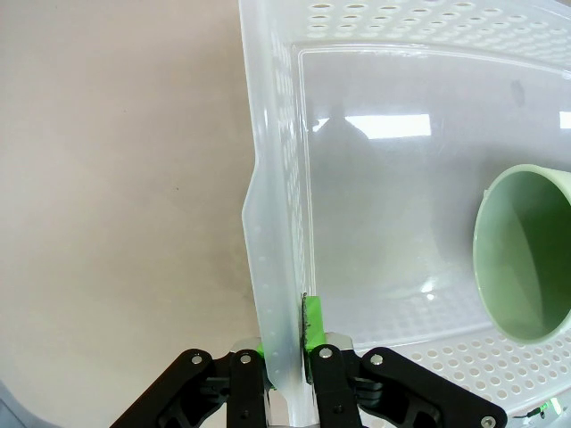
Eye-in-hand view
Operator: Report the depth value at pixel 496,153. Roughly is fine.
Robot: 180 mm
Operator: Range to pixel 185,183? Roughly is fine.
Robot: 191 mm
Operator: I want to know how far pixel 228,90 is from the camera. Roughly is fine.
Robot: 174 mm
